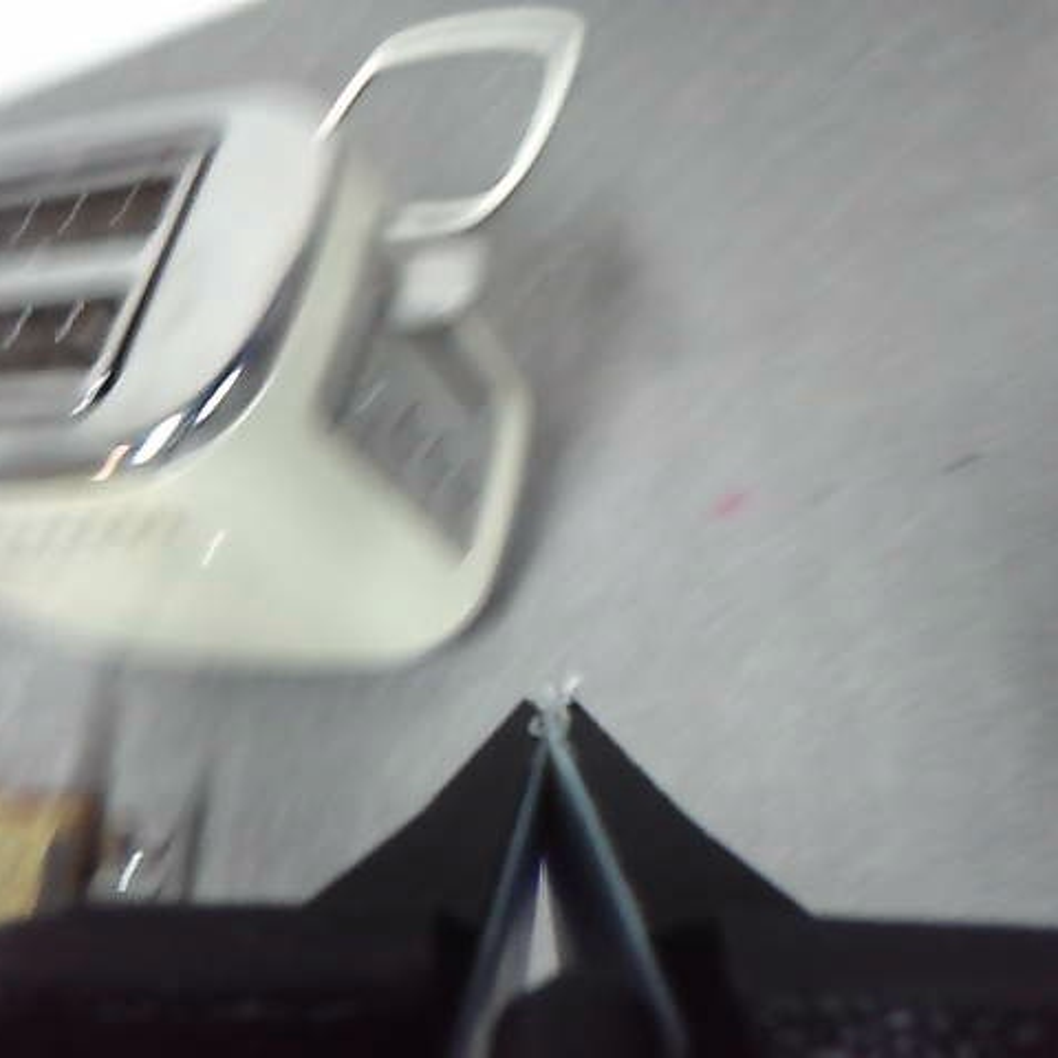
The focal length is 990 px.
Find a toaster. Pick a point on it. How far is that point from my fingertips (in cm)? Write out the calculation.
Where the fingertips would meet: pixel (564, 717), depth ≈ 13.4 cm
Toaster: pixel (188, 406), depth ≈ 27.0 cm
Ahead = object depth - fingertip depth = 27.0 - 13.4 = 13.6 cm
Right of the fingertips ≈ -10.2 cm
Down from the fingertips ≈ -5.8 cm
Straight-line distance = √(ahead² + right² + down²) = √(13.6² + (-10.2)² + (-5.8)²) = 18.0 cm
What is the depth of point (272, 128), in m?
0.322
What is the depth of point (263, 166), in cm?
31.1
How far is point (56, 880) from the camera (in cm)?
38.7
